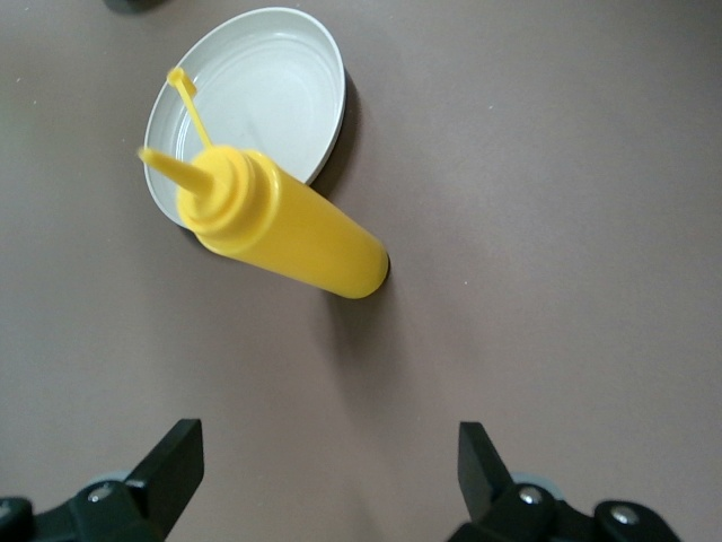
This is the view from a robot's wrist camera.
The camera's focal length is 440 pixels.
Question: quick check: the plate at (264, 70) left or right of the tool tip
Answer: From what I can see, left.

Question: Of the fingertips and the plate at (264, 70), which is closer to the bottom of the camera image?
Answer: The fingertips are closer to the bottom edge than the plate at (264, 70).

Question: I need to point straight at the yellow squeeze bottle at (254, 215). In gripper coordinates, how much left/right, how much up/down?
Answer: Move 33 millimetres to the left and 81 millimetres up.

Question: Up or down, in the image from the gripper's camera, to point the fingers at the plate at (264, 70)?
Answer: The gripper should go up.

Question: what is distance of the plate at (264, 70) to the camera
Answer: Close to 378 millimetres.

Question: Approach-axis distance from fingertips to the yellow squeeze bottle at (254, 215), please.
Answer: 23 millimetres ahead.

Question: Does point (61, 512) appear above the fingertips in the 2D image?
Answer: No.

